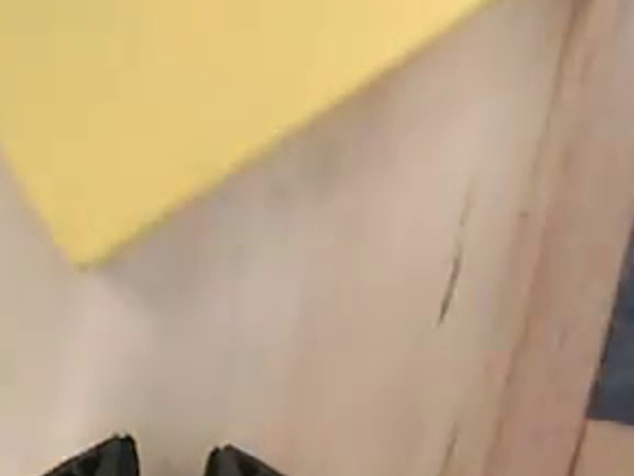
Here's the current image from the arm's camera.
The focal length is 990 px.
Prompt: Could you estimate how far point 249,291 is from the camera? Spell it out.
Response: Thirteen centimetres.

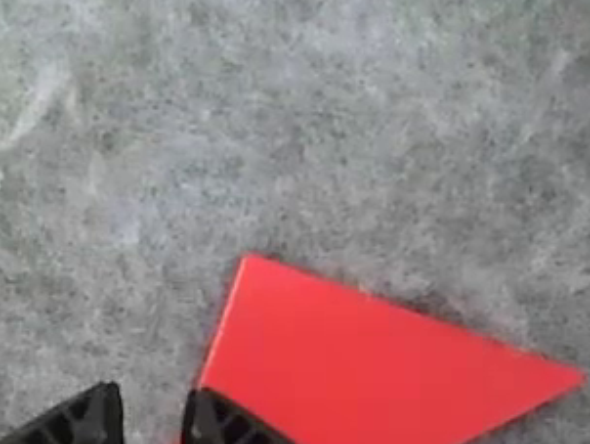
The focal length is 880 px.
Prompt: Could you estimate how far point 495,356 is from the camera? Spell it out.
Response: Seventeen centimetres.

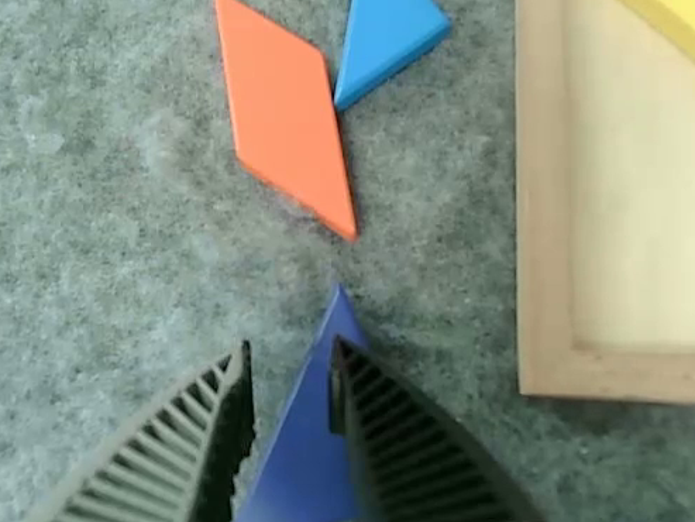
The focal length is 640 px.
Prompt: Could you estimate how far point 167,311 is from the camera? Spell it out.
Response: Fifteen centimetres.

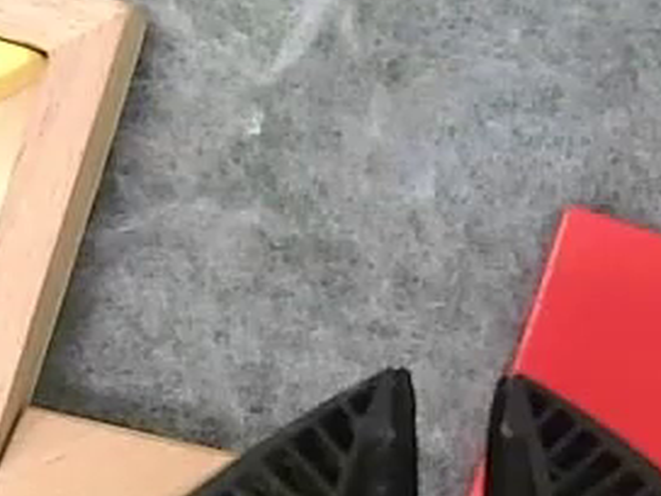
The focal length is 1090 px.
Prompt: Could you estimate how far point 431,3 is from the camera? Spell it out.
Response: Seventeen centimetres.

